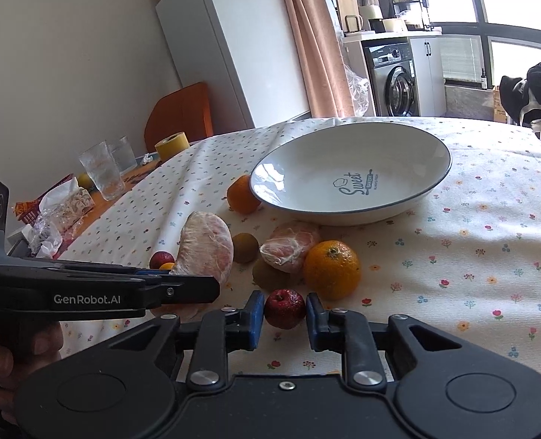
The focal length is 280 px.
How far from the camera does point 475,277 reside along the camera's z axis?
150 millimetres

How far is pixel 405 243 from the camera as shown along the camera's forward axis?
0.198 m

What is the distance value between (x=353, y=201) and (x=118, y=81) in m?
1.401

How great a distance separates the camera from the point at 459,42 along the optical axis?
174.8cm

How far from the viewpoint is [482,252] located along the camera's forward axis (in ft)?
0.529

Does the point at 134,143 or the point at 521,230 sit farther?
the point at 134,143

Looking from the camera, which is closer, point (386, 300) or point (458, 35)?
point (386, 300)

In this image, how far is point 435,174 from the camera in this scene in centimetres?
21.6

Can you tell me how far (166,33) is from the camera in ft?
3.773

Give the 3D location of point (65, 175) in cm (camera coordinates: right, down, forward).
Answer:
(-100.9, -22.5, 108.4)

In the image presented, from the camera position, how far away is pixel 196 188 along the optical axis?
0.407 meters

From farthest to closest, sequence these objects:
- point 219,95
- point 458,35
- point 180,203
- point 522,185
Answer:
1. point 458,35
2. point 219,95
3. point 180,203
4. point 522,185

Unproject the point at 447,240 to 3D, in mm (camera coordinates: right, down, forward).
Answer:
(136, 15, 183)

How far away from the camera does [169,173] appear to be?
0.525 meters

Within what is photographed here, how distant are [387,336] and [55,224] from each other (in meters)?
0.647

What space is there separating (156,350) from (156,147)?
635 mm

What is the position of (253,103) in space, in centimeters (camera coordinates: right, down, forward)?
(-7.3, -47.2, 105.9)

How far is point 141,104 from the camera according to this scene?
4.112 feet

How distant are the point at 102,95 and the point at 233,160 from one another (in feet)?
3.701

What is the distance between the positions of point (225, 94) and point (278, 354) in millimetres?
1144

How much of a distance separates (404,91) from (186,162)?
1734 mm

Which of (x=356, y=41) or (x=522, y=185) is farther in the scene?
(x=356, y=41)

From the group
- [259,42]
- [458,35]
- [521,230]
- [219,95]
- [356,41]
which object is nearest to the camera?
[521,230]
